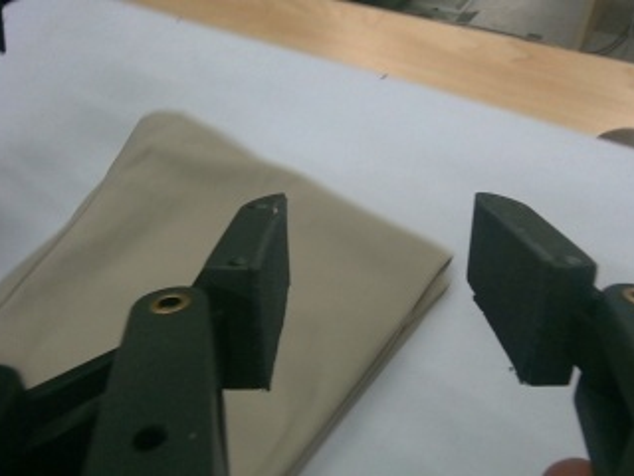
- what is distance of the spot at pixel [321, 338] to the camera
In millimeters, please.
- 179 millimeters
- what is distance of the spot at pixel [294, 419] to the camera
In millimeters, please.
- 163 millimeters
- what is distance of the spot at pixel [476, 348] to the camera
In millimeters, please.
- 164 millimeters
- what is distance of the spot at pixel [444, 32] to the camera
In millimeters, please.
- 327 millimeters
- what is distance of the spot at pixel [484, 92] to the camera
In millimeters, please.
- 279 millimeters
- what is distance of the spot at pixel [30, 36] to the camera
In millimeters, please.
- 395 millimeters
